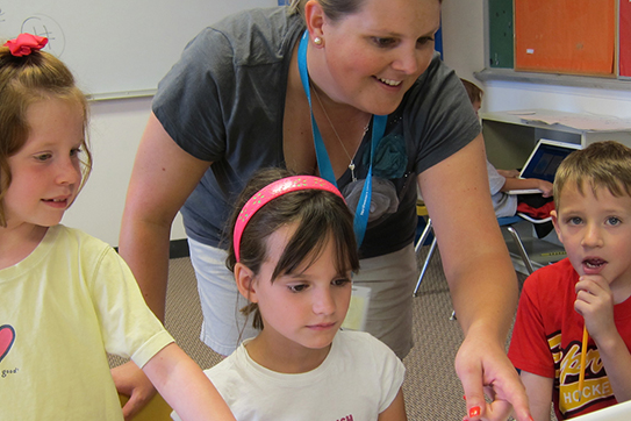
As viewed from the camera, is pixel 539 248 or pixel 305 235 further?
pixel 539 248

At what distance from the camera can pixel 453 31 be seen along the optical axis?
4504 millimetres

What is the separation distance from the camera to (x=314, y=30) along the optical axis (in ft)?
3.95

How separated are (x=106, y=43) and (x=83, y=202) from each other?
0.94m

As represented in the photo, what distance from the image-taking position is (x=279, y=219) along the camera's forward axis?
3.57 feet

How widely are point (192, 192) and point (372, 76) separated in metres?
0.47

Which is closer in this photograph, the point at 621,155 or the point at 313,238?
the point at 313,238

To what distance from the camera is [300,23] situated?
127 cm

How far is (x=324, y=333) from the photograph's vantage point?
41.4 inches

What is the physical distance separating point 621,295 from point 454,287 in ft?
1.11

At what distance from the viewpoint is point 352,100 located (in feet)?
3.89

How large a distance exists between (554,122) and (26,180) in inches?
110

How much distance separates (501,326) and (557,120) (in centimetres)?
254

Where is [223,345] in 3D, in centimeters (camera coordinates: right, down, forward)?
(-19, 28, 155)

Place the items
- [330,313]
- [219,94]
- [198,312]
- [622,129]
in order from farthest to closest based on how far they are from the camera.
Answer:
1. [198,312]
2. [622,129]
3. [219,94]
4. [330,313]

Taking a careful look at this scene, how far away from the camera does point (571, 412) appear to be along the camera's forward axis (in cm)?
132

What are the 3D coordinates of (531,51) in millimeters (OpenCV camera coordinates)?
(1174, -863, 4092)

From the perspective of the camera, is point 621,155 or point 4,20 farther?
point 4,20

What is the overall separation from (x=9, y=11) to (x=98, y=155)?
0.92m

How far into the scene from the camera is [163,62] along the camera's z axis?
4.30 metres

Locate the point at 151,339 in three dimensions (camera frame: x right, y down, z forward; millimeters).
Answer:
(-217, 170, 974)

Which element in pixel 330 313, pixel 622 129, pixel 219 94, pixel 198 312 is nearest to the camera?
pixel 330 313

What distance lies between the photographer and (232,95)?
4.09 feet
